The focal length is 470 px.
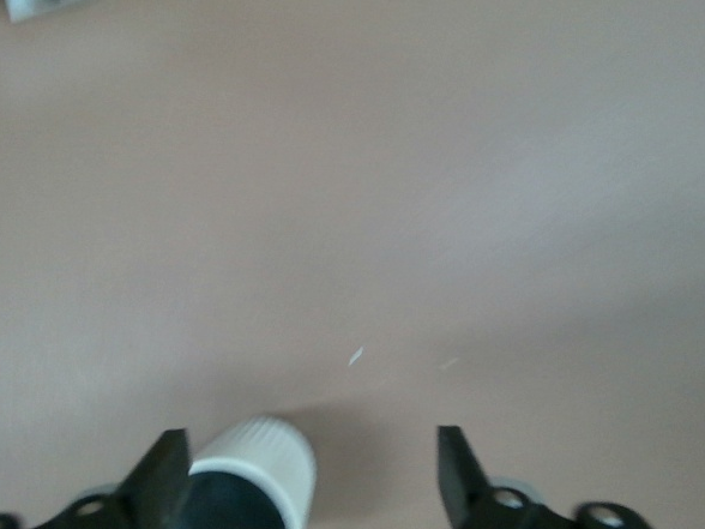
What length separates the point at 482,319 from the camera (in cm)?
32.3

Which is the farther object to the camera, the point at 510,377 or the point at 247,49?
the point at 247,49

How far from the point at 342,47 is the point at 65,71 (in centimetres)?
20.9

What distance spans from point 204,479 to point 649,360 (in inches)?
11.55

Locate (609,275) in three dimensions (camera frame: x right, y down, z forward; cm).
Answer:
(17.8, 0.7, 32.2)

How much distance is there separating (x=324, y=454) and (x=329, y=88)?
261 millimetres

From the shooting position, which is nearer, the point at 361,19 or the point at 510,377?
the point at 510,377

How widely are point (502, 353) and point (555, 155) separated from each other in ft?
0.473

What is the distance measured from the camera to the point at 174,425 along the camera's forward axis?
32.3 cm

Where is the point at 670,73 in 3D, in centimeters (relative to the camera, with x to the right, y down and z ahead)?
(22.5, -13.5, 33.0)

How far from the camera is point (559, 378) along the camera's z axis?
31.9 centimetres

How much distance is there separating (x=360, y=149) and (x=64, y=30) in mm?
243

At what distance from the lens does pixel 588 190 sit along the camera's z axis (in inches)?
12.87

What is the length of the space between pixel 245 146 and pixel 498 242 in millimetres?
193

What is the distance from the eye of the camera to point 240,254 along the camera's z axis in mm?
331

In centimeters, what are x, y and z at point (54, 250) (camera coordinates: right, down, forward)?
(-21.9, -1.1, 33.5)

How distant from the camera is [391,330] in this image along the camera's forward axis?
0.325 metres

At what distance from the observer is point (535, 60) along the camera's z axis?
335 mm

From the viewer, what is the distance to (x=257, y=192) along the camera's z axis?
1.095 ft

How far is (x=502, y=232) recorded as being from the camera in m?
0.327
